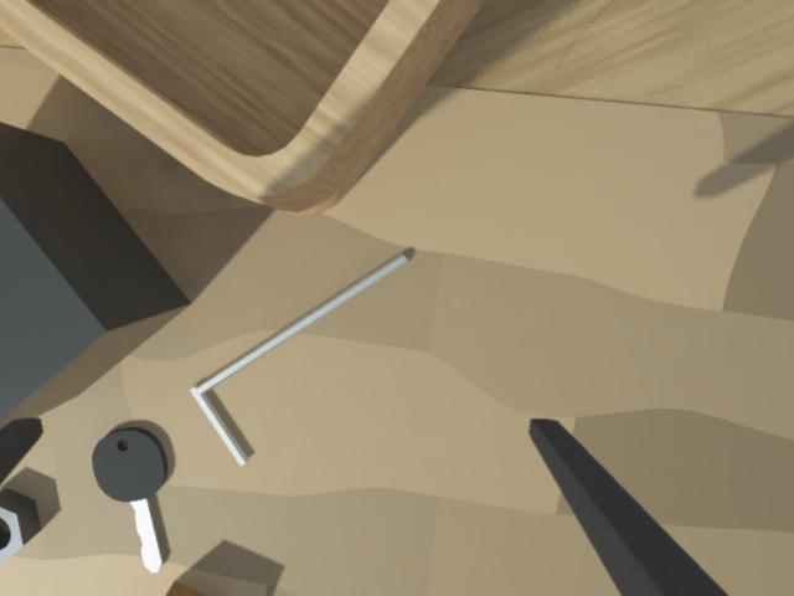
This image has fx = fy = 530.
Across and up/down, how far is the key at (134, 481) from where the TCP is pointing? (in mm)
56 mm to the left / 54 mm down

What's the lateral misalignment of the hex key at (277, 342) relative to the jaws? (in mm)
8 mm to the left

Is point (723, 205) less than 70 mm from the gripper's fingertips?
No

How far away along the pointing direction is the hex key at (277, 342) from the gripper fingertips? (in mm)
About 59 mm

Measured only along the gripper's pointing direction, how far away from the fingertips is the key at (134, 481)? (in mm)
About 53 mm

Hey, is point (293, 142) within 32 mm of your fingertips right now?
No

